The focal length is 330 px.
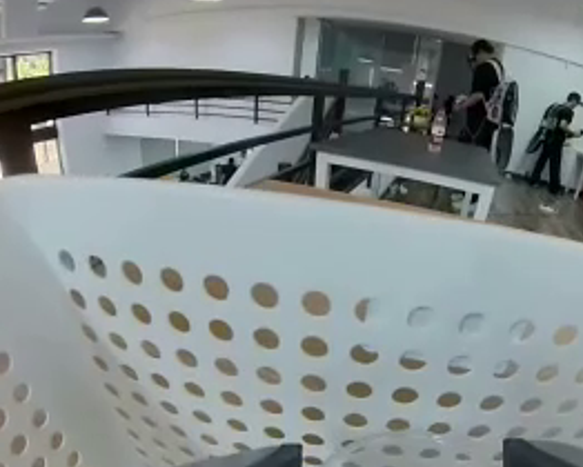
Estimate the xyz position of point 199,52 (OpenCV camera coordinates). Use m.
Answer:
(-1.931, -3.526, 6.638)

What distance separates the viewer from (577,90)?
413.4 cm

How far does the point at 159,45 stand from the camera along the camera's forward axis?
688.4 centimetres

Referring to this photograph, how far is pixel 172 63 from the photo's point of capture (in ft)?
22.748

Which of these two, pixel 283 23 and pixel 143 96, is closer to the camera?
pixel 143 96

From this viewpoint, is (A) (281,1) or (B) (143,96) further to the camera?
(A) (281,1)

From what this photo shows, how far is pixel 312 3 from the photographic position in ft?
18.171

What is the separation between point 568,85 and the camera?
4.190 meters

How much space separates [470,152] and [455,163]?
431 millimetres

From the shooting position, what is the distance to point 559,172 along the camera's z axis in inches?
178.80

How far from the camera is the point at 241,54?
630.0 cm

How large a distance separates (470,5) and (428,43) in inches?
39.23

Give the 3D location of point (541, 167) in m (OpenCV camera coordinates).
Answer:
(4.101, -1.278, 4.676)

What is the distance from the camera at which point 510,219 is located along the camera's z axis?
3.096 m

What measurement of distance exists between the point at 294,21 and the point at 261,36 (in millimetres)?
674

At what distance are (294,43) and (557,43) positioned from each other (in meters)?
4.438

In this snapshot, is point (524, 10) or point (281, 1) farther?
point (281, 1)

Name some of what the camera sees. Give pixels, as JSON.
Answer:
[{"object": "basket walls", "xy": [363, 312]}]
